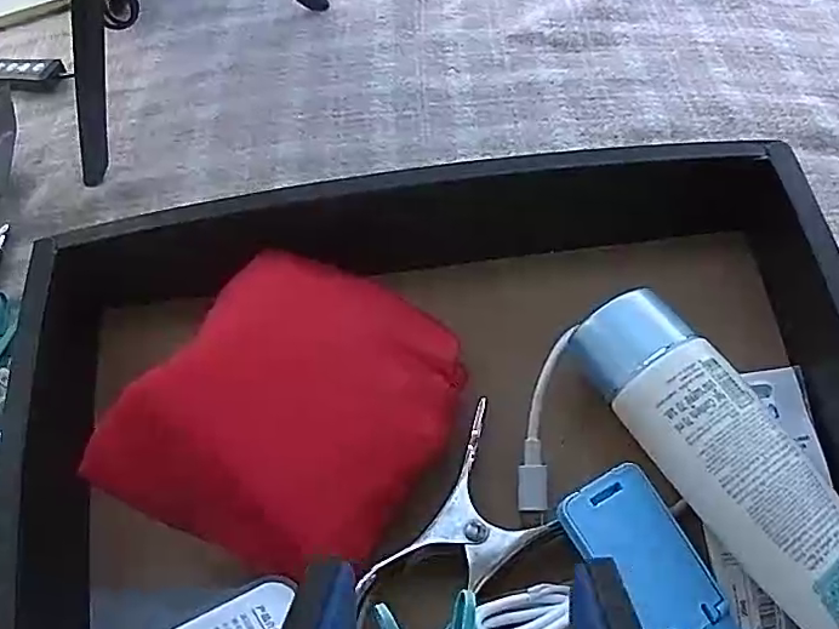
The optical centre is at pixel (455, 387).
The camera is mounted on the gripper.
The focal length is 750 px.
Question: Where is the red pouch located with respect to the camera? Answer as x, y, z in millimetres, with axes x right, y down, z forward.
Answer: (-61, 17, 228)

Question: Relative to the camera, where is the lotion bottle? Axes are x right, y down, z forward; units are millimetres.
Answer: (86, 25, 229)

